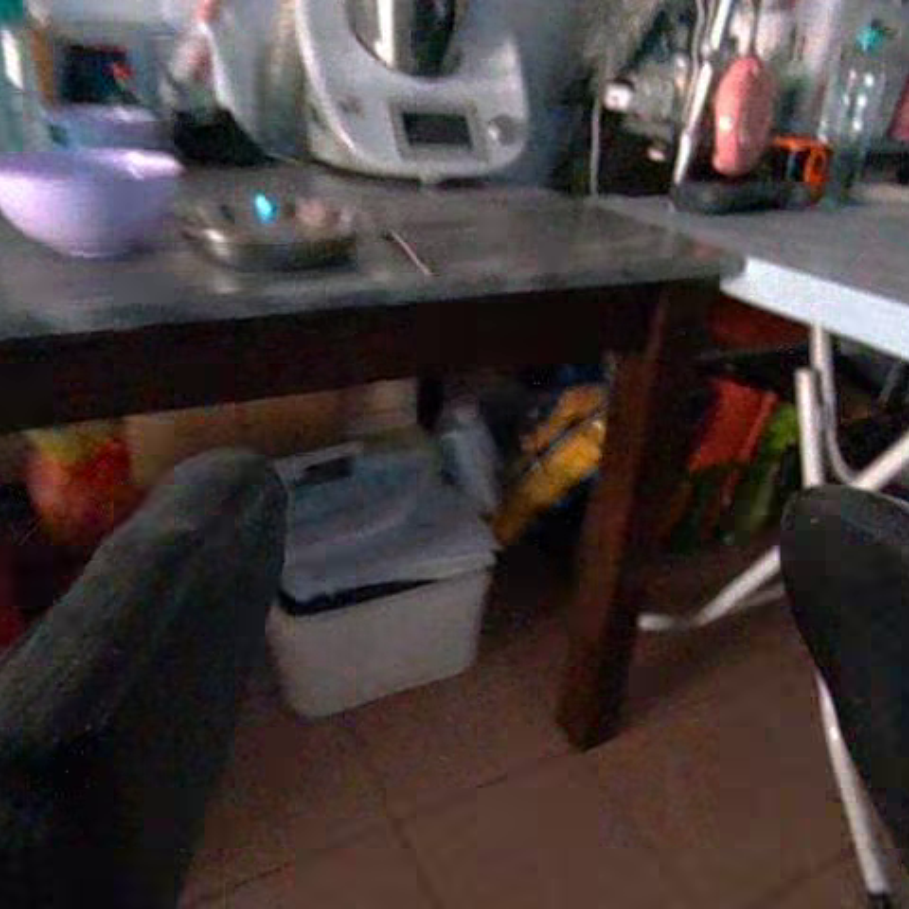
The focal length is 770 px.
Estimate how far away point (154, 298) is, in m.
0.523
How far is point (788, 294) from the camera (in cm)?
70.5
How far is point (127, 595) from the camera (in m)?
0.067
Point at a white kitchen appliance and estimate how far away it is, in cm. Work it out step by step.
Location: (387, 118)
Edges: (305, 90), (525, 90)
Size in the image = 525 − 305 = 220 px
True size ≈ 28.7 cm
Distance from the camera = focal length × true size / size in the image = 770 × 28.7 / 220 = 100.5 cm
